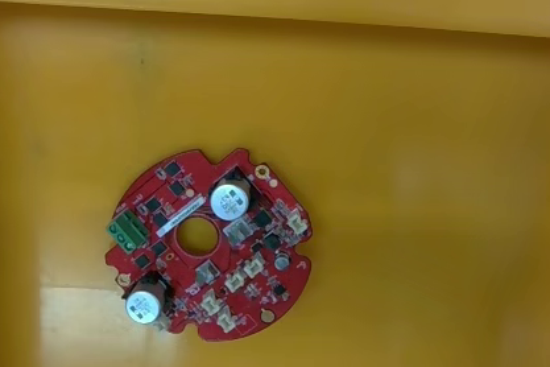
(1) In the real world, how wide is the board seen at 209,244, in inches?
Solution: 3.3in
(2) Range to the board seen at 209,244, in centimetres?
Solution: 24.1cm
